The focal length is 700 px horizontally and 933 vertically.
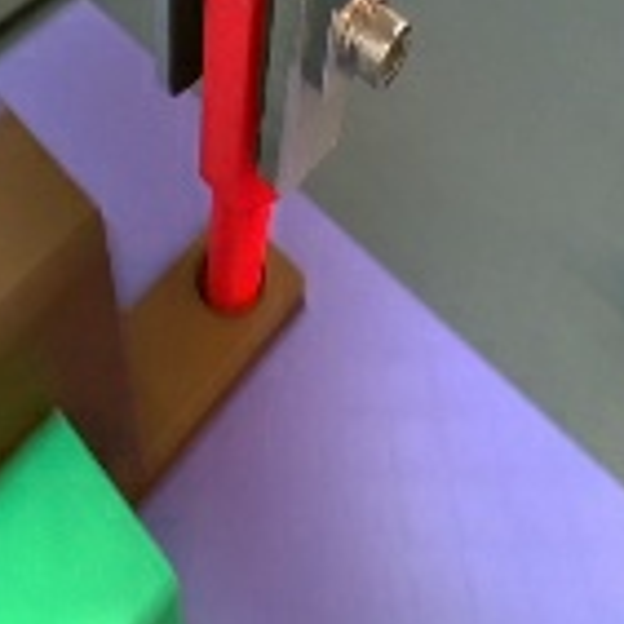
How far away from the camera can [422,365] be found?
0.195 meters

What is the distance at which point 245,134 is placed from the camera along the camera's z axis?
0.144 meters

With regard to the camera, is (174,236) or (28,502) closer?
(28,502)

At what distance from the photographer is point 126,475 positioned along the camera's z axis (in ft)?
0.510

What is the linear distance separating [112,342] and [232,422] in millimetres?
61

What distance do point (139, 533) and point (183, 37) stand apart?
7.7 centimetres

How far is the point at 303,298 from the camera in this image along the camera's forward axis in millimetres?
196

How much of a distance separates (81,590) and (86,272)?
0.037 meters

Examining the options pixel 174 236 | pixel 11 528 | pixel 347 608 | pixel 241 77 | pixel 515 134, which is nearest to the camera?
pixel 11 528

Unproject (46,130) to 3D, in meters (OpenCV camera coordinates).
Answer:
(-0.088, -0.045, 0.218)

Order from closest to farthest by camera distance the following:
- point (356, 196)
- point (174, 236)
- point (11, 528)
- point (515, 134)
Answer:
point (11, 528) < point (174, 236) < point (356, 196) < point (515, 134)

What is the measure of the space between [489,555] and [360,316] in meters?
0.056

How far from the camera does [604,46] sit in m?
0.350

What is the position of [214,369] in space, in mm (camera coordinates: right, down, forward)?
(-25, 11, 177)

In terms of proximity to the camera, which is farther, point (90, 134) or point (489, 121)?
point (489, 121)

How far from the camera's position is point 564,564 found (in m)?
0.176

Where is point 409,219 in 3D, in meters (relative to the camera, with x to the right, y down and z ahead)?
(0.038, -0.029, 0.289)

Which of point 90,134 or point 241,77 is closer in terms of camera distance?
point 241,77

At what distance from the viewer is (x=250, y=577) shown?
165 millimetres

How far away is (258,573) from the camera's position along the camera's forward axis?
16.5 centimetres

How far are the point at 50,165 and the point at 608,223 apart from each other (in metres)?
0.249

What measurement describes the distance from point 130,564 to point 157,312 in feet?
0.263

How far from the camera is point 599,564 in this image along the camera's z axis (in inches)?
6.96
